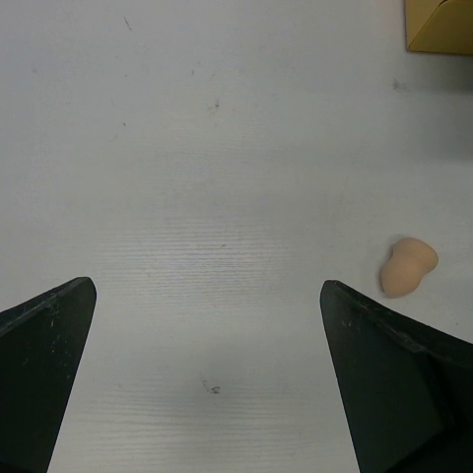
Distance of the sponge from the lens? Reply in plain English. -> The distance between the lens and the sponge is 335 mm.
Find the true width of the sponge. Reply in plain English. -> The physical width of the sponge comes out to 35 mm.
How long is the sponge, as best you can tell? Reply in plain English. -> At full length, the sponge measures close to 56 mm.
